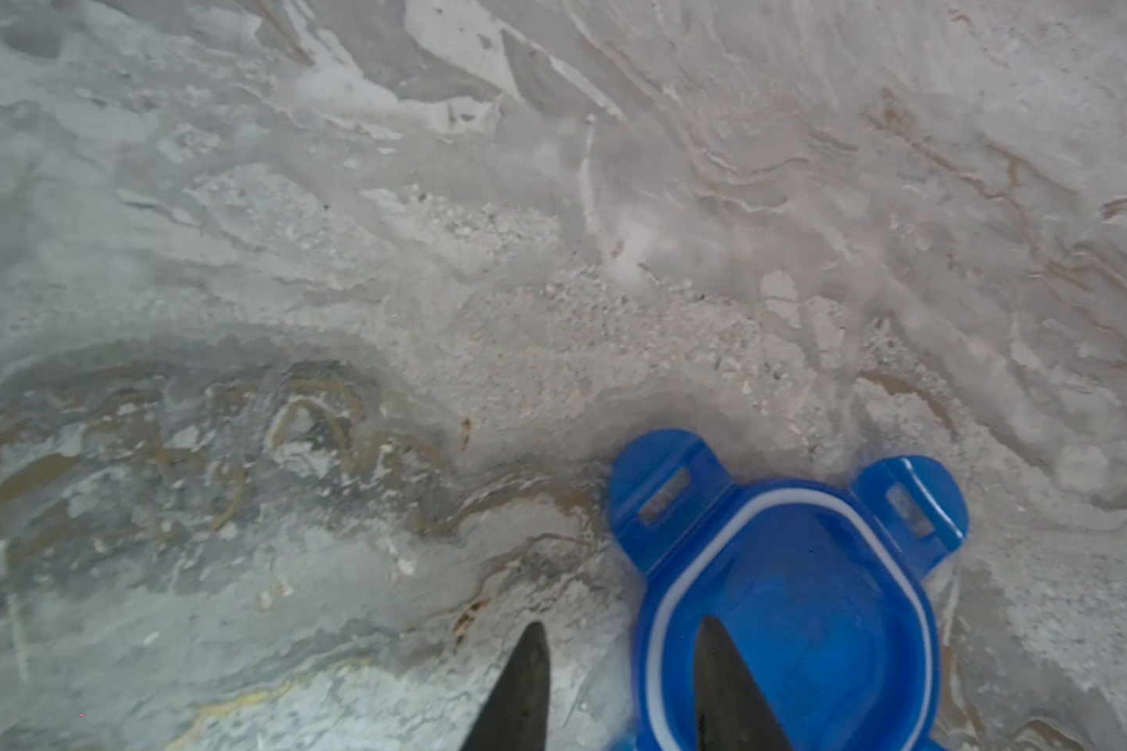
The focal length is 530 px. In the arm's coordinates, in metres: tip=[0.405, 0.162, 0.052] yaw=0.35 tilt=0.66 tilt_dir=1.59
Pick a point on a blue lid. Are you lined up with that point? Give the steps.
Blue lid: pixel (806, 561)
Going straight down, the gripper lands at: (592, 590)
Offset right in the image ≈ 0.060 m
Offset up in the image ≈ 0.005 m
Image right, in the arm's axes = (cos(yaw), sin(yaw)) = (cos(0.35), sin(0.35)) = (0.939, 0.343)
Image up, in the arm's axes = (-sin(yaw), cos(yaw)) = (-0.343, 0.939)
Move = offset right · image right + offset up · image up = 0.060 · (0.939, 0.343) + 0.005 · (-0.343, 0.939) = (0.055, 0.025) m
Goal = tip + move = (0.405, 0.162) + (0.055, 0.025) = (0.460, 0.187) m
Distance to move = √(0.055² + 0.025²) = 0.060 m
Lined up (within 0.02 m)? 0.060 ≥ 0.02, so no
